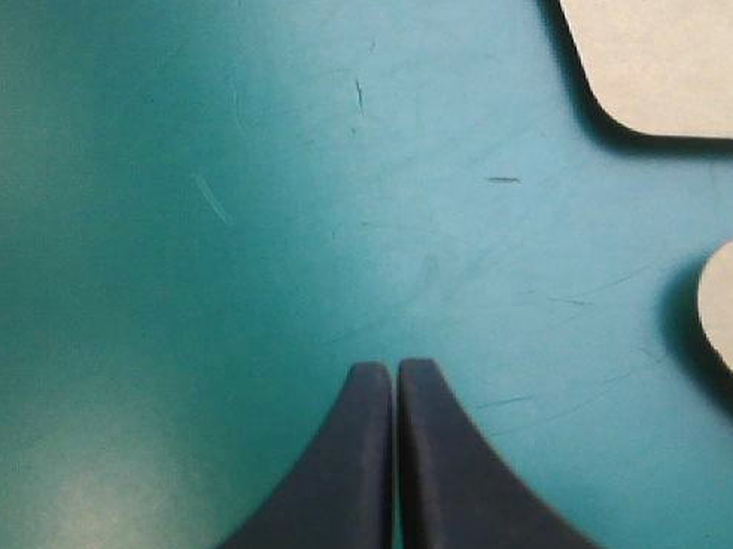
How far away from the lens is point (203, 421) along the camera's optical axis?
0.669ft

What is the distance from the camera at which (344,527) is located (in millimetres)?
74

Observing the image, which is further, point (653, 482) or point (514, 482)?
point (653, 482)

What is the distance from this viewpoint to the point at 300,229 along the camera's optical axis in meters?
0.211

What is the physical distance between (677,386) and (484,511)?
14.4 centimetres

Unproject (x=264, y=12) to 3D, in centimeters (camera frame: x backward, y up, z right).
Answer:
(-22.2, 8.1, -3.1)

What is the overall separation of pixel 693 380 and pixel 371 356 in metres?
0.087

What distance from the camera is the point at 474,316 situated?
0.676 feet

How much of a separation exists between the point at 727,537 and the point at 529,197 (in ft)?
0.336

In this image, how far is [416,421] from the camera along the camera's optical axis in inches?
3.78

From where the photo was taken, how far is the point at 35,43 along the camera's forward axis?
0.223 m

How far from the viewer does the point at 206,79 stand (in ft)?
0.720

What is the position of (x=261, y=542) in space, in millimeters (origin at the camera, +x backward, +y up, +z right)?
(-72, -25, -10)

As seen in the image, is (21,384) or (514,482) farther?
(21,384)

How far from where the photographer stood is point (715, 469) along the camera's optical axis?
19.8 centimetres

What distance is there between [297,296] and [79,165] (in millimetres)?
75

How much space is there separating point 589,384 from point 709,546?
49 mm

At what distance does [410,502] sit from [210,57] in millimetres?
166

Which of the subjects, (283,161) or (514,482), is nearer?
(514,482)

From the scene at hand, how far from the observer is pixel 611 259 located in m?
0.207

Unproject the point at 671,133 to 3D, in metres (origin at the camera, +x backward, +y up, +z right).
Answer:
(-0.212, 0.041, 0.089)
